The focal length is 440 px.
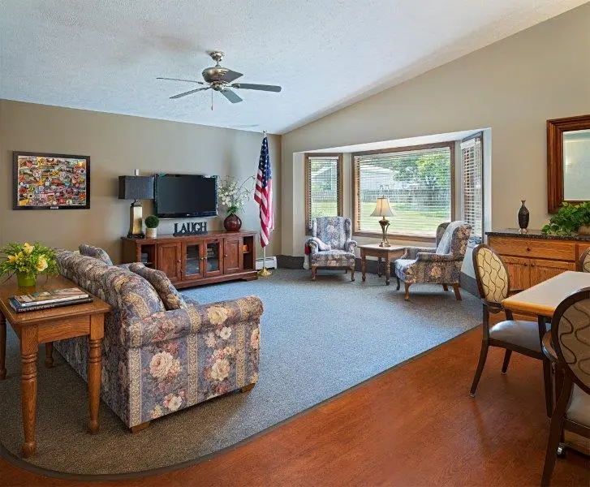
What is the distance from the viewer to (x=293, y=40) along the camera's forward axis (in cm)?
454

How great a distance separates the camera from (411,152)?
23.5 ft

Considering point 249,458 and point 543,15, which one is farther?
point 543,15

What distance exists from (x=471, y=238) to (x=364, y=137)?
2224 mm

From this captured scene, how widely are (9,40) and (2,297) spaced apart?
8.54ft

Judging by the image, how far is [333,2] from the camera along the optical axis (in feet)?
13.0

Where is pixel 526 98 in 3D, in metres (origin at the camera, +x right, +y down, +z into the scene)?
(2.70, -1.69, 5.12)

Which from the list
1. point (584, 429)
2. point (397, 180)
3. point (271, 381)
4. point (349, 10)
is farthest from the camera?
point (397, 180)

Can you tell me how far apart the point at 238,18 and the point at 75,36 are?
4.89 feet

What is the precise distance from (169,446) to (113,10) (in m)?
3.35

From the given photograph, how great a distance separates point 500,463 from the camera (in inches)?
83.8

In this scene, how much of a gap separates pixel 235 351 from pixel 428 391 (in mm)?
1322

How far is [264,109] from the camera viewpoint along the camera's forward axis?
21.6 feet

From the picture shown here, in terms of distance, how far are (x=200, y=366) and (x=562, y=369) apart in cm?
188

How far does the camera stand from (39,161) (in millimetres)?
5367

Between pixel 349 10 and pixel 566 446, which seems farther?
pixel 349 10

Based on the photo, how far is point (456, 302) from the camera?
5.46 meters

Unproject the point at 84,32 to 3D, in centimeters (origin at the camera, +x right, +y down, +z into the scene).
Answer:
(-188, -188, 391)

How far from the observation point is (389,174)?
24.8 ft

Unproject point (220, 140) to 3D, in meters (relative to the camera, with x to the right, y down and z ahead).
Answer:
(-1.22, -1.67, 7.14)

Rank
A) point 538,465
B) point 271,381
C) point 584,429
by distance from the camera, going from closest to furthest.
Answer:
point 584,429 → point 538,465 → point 271,381

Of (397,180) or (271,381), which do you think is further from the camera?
(397,180)

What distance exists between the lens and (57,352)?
3.64 meters
